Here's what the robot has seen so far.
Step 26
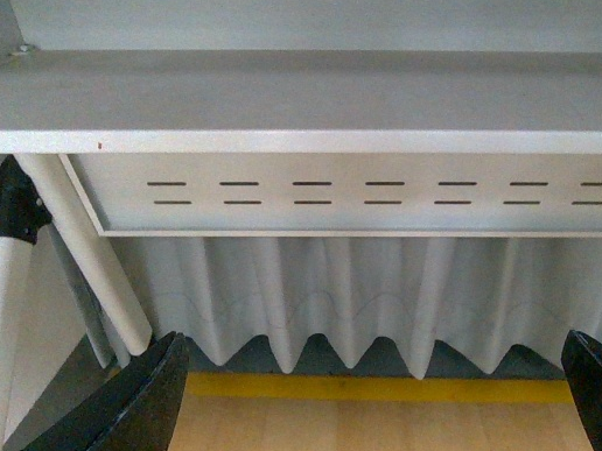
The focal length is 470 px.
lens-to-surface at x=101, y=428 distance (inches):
2.8
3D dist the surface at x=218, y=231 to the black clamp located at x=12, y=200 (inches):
8.8
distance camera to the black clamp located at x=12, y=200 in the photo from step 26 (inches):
19.9
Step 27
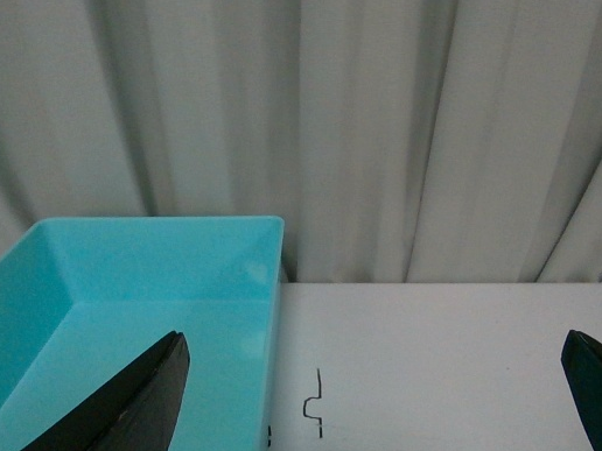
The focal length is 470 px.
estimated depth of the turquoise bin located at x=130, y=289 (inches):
19.7
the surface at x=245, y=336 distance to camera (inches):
18.1
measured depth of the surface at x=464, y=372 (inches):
16.5
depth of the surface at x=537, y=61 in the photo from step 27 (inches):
15.0
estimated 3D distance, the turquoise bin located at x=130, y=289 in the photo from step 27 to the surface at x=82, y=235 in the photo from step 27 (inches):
2.9
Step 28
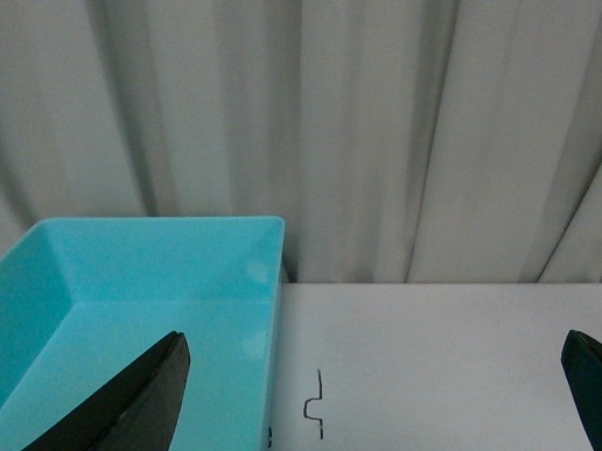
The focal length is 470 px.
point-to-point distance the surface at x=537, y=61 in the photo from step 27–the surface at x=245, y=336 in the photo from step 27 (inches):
14.3
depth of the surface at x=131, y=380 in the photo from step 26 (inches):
3.2
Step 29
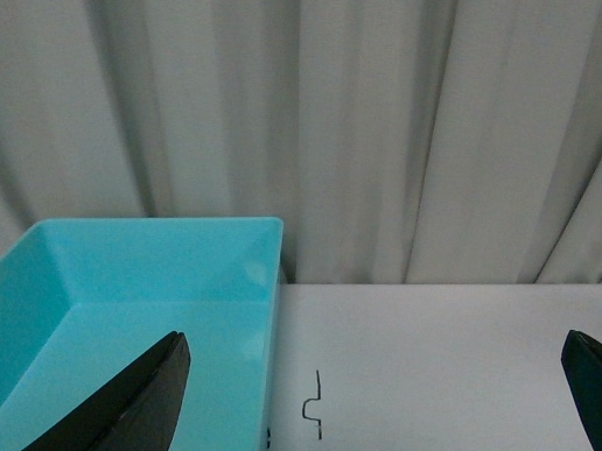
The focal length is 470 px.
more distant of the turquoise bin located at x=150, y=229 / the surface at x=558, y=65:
turquoise bin located at x=150, y=229
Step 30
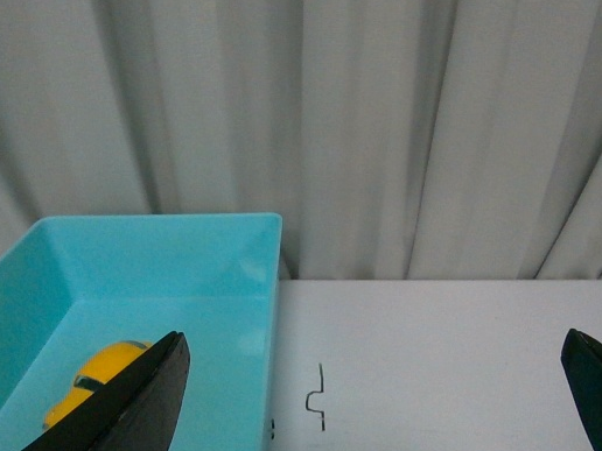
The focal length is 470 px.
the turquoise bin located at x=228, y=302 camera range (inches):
19.8
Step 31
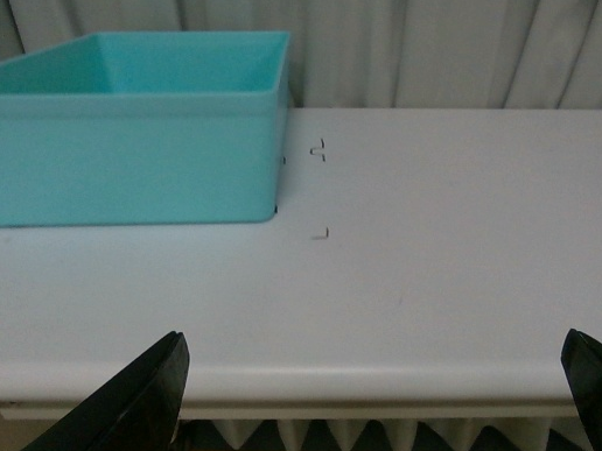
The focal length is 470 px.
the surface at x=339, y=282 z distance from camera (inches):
13.6
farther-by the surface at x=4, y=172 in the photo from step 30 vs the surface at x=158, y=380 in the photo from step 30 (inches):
15.3
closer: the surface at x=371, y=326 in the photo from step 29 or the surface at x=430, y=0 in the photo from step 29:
surface at x=430, y=0 in the photo from step 29
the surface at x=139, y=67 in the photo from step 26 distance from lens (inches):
19.3
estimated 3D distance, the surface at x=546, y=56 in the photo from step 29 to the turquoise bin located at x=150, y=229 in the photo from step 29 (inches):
15.3
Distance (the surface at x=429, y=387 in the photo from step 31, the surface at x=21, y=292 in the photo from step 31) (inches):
11.6
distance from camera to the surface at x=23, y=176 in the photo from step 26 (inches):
20.7
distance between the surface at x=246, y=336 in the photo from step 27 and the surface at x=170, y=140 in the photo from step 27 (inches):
8.0
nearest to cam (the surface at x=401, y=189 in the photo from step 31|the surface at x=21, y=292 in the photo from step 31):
surface at x=21, y=292 in the photo from step 31
